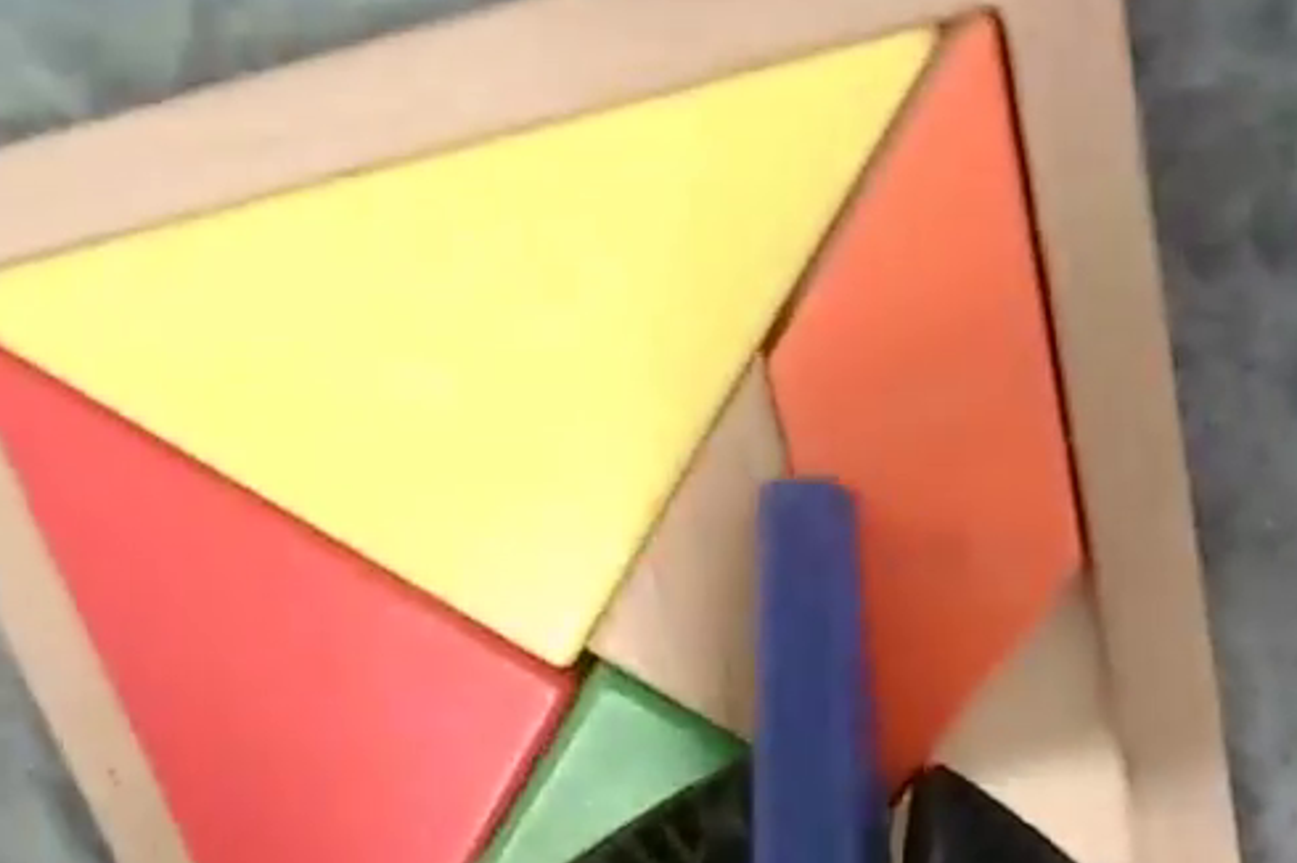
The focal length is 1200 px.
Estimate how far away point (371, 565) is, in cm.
12.2
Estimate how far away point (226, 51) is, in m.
0.116
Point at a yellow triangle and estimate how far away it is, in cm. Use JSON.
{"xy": [472, 345], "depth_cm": 11.4}
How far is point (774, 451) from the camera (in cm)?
11.4
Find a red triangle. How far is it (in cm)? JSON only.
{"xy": [234, 747], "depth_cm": 13.2}
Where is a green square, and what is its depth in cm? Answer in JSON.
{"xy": [596, 784], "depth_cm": 12.6}
